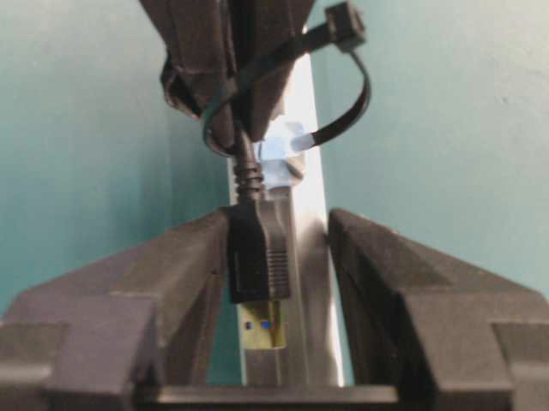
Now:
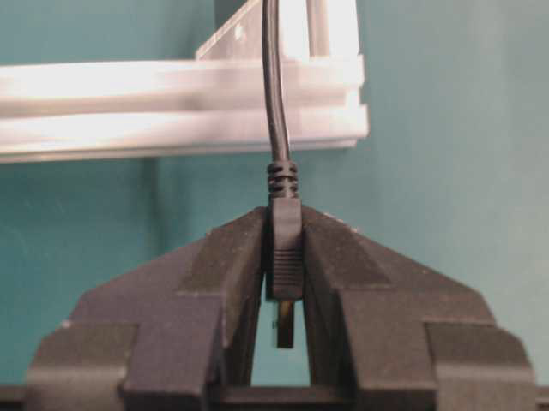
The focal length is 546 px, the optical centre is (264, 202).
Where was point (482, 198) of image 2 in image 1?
out of view
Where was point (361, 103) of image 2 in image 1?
out of view
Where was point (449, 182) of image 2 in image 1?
out of view
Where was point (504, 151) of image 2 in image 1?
out of view
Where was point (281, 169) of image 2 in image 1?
moved
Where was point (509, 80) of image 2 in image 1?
out of view
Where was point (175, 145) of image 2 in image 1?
out of view
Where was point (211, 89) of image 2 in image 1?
out of view
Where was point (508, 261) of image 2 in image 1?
out of view
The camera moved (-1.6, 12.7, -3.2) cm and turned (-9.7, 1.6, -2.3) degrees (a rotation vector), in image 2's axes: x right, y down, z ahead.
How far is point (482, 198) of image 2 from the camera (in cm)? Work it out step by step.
Same point in image 1: out of view, so can't triangulate
Estimated depth: about 22.2 cm
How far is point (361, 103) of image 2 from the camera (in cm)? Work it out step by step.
Same point in image 1: out of view, so can't triangulate
Estimated depth: about 22.1 cm
